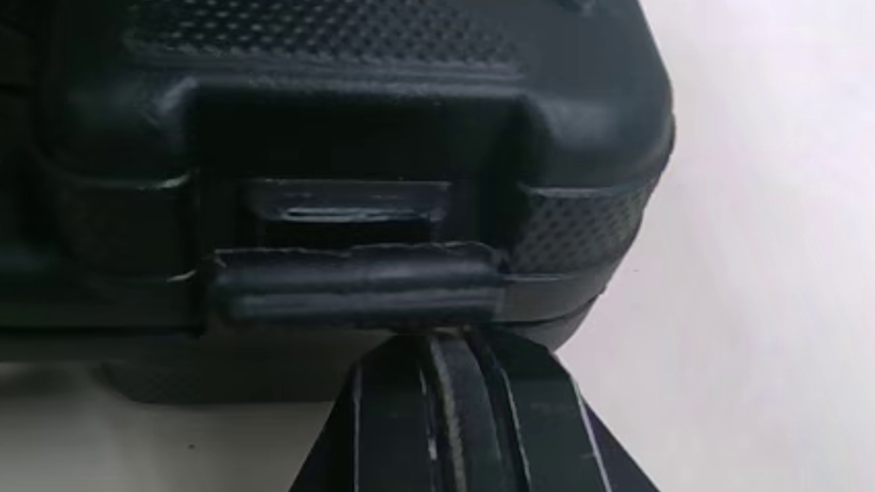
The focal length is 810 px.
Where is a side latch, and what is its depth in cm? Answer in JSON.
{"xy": [351, 276], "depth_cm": 7.7}
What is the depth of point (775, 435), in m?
0.128
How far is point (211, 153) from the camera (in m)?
0.073
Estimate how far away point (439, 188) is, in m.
0.078
